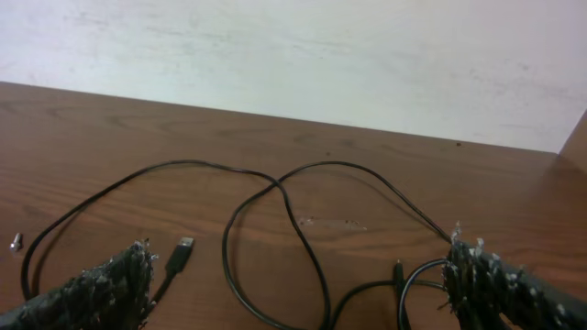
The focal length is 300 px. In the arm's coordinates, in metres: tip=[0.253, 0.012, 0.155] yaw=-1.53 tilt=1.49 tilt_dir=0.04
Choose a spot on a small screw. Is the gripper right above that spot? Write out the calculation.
Small screw: pixel (15, 246)
Where the gripper would land: below the image
Gap right in the image ≈ -0.248 m
Gap up in the image ≈ 0.135 m
Image right, in the arm's axes = (cos(yaw), sin(yaw)) = (cos(-1.53), sin(-1.53)) = (0.041, -0.999)
Image up, in the arm's axes = (-sin(yaw), cos(yaw)) = (0.999, 0.041)
Move = gap right · image right + gap up · image up = -0.248 · (0.041, -0.999) + 0.135 · (0.999, 0.041) = (0.125, 0.253) m
Goal = tip + move = (0.253, 0.012) + (0.125, 0.253) = (0.378, 0.265) m
Distance to move = √(0.125² + 0.253²) = 0.282 m
Lined up (within 0.02 m)? 0.282 ≥ 0.02, so no
